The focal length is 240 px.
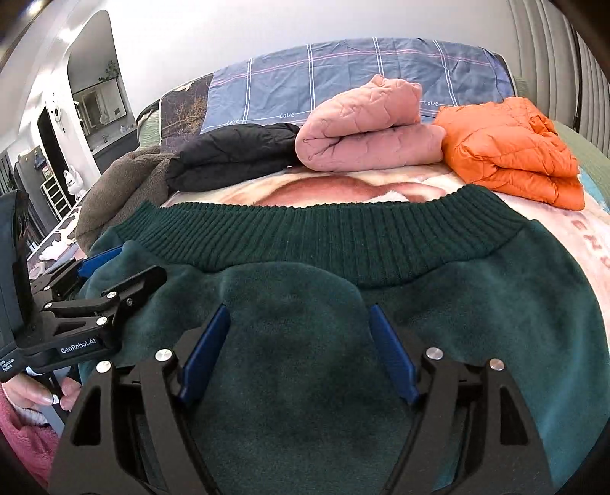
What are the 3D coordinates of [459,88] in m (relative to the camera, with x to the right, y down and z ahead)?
(0.660, -0.675, 0.654)

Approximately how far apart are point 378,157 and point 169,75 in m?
1.63

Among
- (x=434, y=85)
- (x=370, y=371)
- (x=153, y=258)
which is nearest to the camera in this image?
(x=370, y=371)

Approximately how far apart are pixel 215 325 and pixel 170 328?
43mm

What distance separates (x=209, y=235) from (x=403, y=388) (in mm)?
170

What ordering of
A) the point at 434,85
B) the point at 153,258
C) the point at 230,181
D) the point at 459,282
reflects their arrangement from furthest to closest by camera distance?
the point at 434,85, the point at 230,181, the point at 153,258, the point at 459,282

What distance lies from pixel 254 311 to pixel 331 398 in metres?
0.06

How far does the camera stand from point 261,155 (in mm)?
352

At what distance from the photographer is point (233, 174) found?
0.36 meters

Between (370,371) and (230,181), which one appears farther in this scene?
(230,181)

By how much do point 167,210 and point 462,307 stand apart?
279 millimetres

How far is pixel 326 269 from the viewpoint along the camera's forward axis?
142mm

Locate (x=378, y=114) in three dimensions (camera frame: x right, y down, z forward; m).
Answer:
(0.103, -0.185, 0.275)

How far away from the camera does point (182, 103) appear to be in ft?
3.41

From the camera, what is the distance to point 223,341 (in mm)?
100

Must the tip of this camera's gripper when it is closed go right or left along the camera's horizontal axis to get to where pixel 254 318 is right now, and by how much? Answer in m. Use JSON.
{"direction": "left", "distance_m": 0.025}

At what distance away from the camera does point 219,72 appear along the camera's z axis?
0.94 meters

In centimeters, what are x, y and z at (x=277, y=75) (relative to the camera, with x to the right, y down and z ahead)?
(-12.0, -80.4, 87.5)

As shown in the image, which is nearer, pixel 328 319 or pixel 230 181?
pixel 328 319

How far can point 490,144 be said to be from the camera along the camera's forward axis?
7.72 inches

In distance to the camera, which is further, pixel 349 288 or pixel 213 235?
pixel 213 235

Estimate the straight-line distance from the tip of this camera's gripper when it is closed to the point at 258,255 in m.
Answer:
0.05

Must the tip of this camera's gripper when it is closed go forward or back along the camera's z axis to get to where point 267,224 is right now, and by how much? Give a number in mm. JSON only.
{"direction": "forward", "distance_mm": 51}

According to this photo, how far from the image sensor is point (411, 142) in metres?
0.29

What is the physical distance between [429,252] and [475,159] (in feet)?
0.62

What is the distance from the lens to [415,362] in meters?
0.07

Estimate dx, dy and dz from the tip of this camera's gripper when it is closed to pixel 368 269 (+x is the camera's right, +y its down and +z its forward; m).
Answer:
(0.038, -0.024, 0.008)
